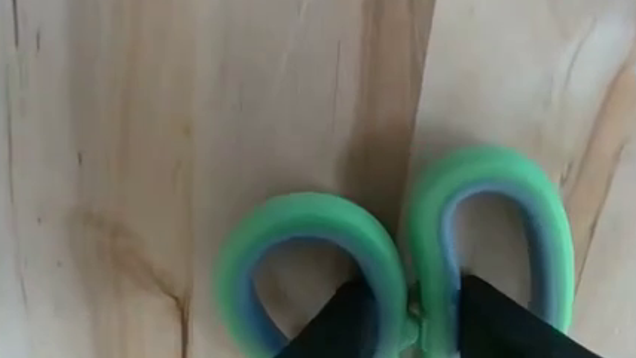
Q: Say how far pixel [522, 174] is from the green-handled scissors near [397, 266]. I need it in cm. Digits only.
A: 3.0
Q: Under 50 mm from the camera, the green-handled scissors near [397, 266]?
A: no
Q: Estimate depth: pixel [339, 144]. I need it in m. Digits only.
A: 0.095
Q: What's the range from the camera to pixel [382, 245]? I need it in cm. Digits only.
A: 9.3
